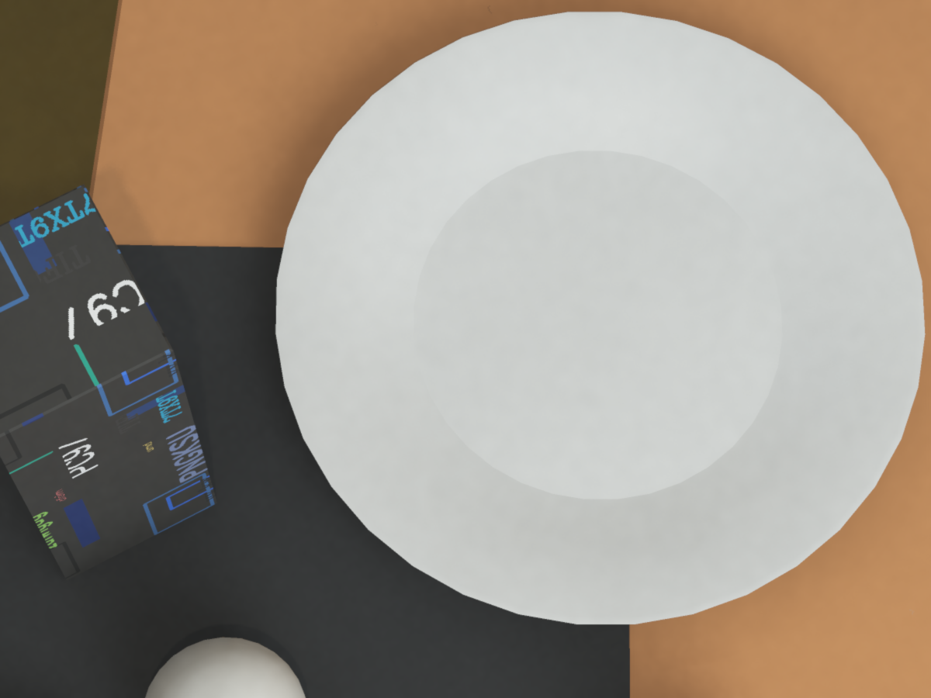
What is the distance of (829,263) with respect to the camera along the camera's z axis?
3.800 feet

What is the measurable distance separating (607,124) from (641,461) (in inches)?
5.82

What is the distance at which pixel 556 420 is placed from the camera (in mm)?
1143

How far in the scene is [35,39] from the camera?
2.028 metres

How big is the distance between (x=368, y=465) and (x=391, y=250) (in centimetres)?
9.6

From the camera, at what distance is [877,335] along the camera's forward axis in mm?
1143

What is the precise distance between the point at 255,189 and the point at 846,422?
0.872 ft

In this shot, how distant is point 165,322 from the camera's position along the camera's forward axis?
1159 mm

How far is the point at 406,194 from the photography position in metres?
1.167

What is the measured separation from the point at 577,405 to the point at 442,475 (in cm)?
6.4

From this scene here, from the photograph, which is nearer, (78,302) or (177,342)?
(78,302)

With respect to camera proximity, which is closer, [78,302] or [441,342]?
[78,302]

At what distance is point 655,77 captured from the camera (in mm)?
1180

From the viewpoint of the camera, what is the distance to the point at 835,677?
3.660ft

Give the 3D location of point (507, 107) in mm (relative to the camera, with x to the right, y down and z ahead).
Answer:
(18, -102, 1178)

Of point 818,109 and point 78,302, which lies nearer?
point 78,302

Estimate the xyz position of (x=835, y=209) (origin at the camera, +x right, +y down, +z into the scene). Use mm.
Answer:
(154, -58, 1162)
